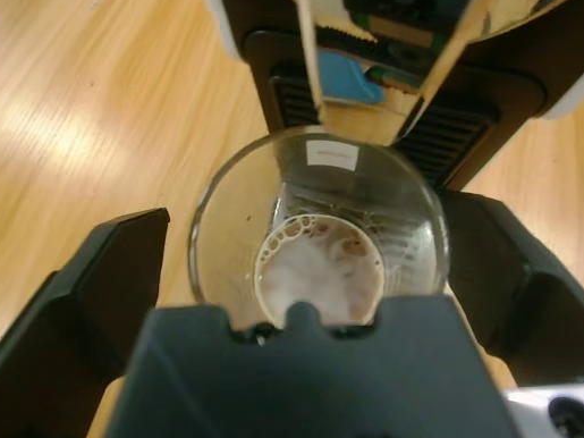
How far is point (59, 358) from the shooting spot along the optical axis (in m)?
0.07

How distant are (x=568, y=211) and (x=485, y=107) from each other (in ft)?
0.51

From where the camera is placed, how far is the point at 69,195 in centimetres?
23.0

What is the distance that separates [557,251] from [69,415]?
234mm

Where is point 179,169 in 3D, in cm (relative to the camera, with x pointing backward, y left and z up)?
(-22.9, 7.5, 3.3)

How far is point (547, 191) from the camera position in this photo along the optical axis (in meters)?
0.20

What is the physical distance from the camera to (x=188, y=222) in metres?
0.22

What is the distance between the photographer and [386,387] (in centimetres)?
4.4

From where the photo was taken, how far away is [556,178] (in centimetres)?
20.3

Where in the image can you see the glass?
(321,229)

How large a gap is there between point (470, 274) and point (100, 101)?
0.27m

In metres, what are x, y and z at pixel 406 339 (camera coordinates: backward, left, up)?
(-0.050, -0.017, -0.018)

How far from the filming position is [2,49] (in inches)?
11.15

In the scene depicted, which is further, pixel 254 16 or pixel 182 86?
pixel 182 86

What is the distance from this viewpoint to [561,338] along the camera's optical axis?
67 mm

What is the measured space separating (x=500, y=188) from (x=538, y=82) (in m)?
0.14

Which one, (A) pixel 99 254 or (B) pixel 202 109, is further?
(B) pixel 202 109
